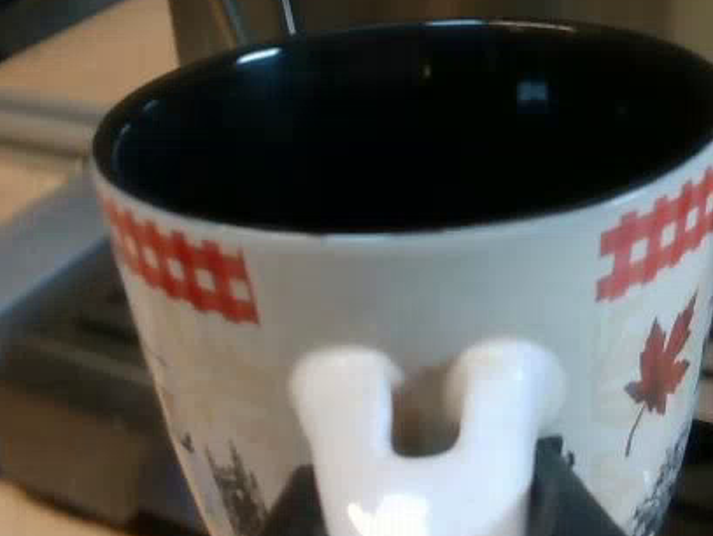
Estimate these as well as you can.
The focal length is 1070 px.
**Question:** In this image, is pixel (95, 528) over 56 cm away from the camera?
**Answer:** No

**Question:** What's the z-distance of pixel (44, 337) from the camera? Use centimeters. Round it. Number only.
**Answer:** 37

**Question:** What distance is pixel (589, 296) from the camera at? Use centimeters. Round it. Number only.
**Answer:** 11

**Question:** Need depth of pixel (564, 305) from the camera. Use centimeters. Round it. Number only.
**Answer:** 11

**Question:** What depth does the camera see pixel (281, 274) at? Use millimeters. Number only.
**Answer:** 111

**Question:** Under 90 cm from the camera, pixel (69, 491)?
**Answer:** Yes

